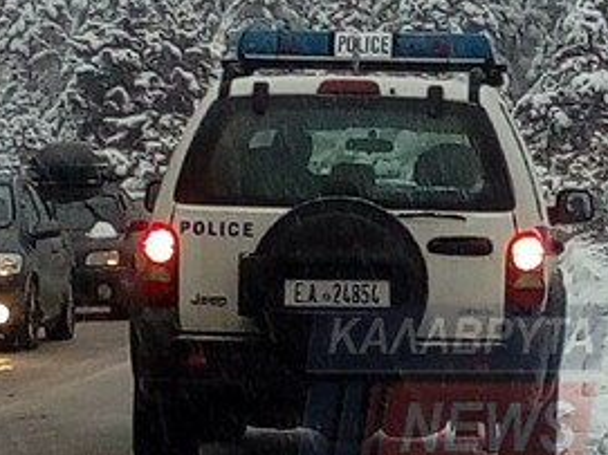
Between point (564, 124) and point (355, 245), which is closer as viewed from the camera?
point (355, 245)

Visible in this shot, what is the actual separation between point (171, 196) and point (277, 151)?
539 millimetres

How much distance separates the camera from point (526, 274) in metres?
8.59

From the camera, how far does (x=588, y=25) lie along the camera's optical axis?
50.2 metres

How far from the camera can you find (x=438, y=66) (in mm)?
9625

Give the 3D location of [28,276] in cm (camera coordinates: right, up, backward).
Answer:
(-245, -44, -1768)

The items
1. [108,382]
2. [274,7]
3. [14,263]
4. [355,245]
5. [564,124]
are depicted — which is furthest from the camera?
[274,7]

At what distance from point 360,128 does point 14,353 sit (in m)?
9.15

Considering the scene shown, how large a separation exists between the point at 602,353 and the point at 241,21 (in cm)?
6008

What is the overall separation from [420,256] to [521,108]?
35001mm

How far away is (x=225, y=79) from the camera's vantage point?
9.24 meters

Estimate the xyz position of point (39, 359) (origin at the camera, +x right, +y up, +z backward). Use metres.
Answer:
(-2.26, -1.13, -16.96)

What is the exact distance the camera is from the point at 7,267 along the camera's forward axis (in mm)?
17390

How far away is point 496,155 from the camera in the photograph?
881 cm

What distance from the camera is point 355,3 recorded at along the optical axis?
70.3m

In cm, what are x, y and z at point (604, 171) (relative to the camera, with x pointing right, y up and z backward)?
(371, 69, -2414)

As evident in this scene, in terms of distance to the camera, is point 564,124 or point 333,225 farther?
point 564,124

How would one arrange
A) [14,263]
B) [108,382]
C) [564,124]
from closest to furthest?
[108,382], [14,263], [564,124]

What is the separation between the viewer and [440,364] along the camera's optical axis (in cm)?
859

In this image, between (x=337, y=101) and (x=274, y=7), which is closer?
(x=337, y=101)

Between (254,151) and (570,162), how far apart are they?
20291 millimetres

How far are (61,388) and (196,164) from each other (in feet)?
18.8

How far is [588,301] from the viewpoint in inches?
669
